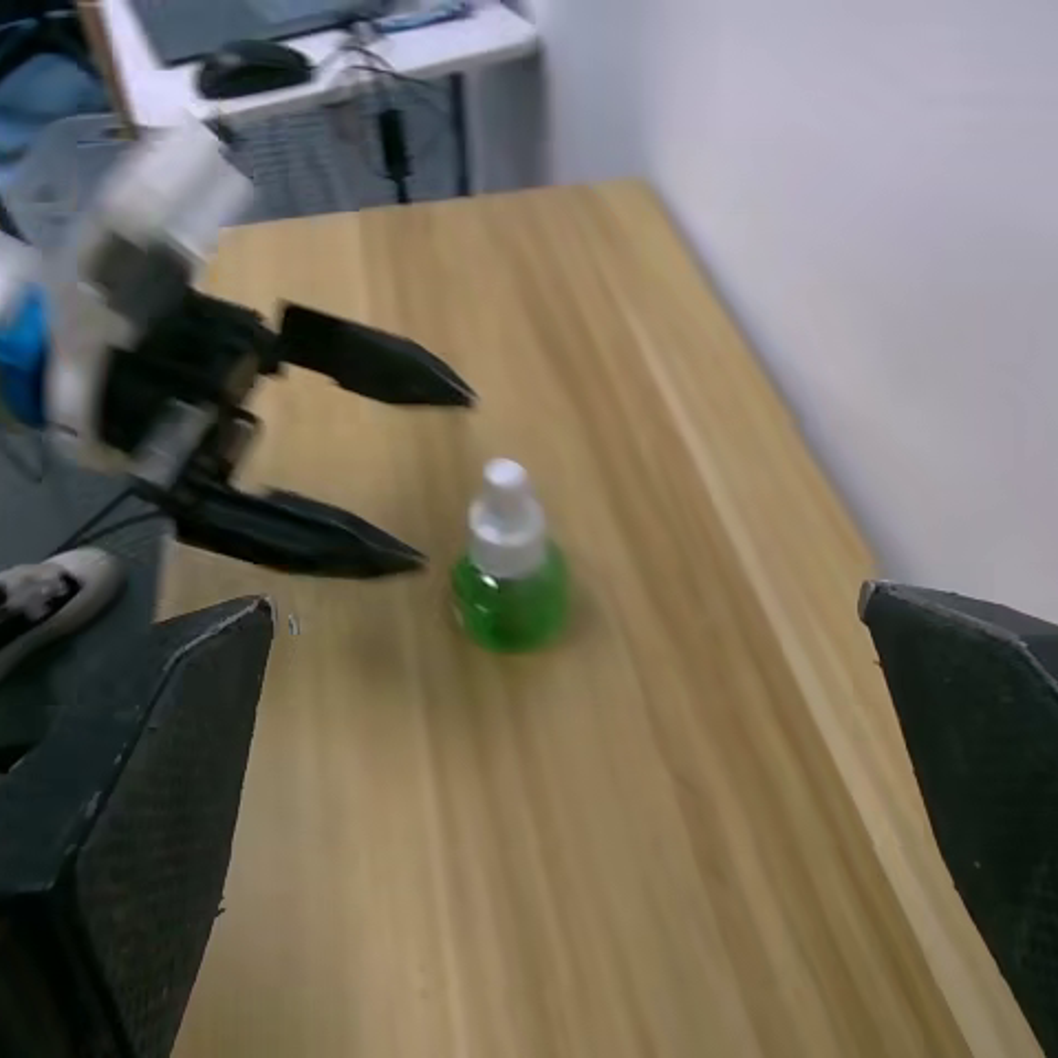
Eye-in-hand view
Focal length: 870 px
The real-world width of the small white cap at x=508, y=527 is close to 2.6 cm.
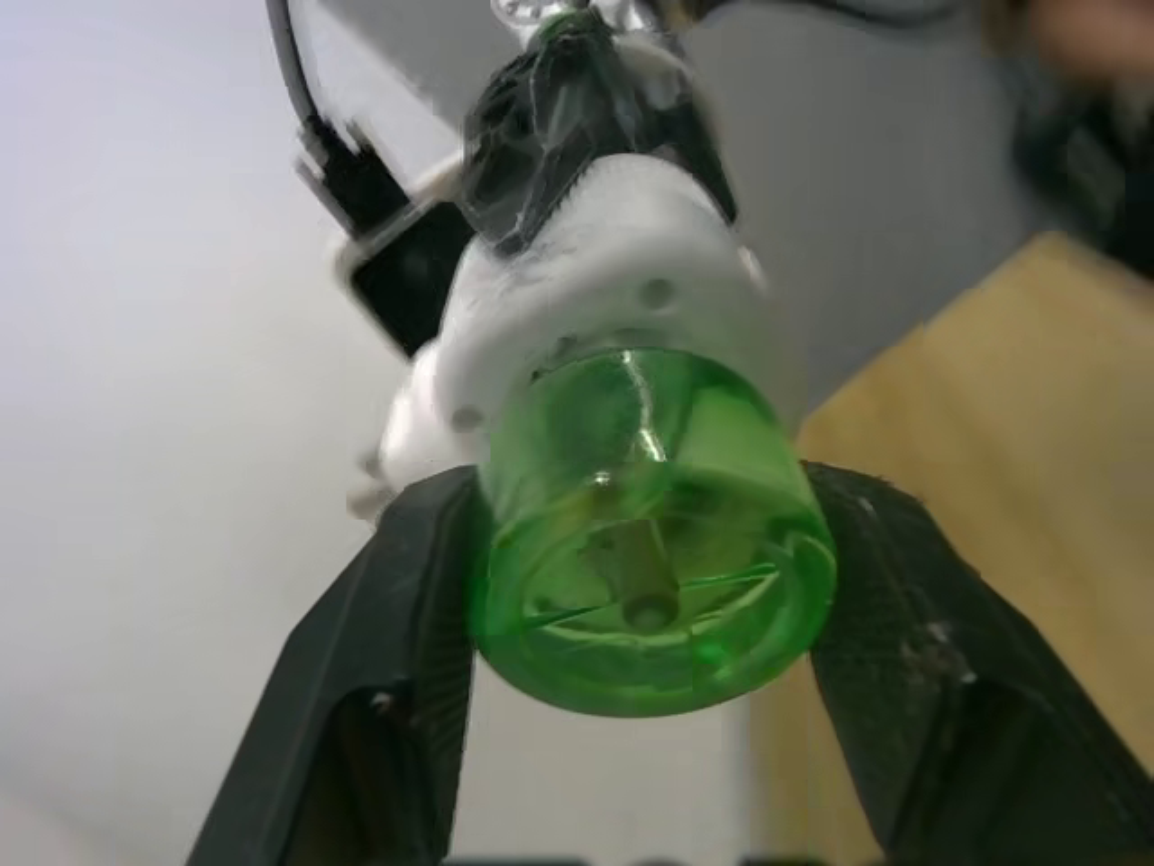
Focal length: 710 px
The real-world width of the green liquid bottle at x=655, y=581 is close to 3.6 cm.
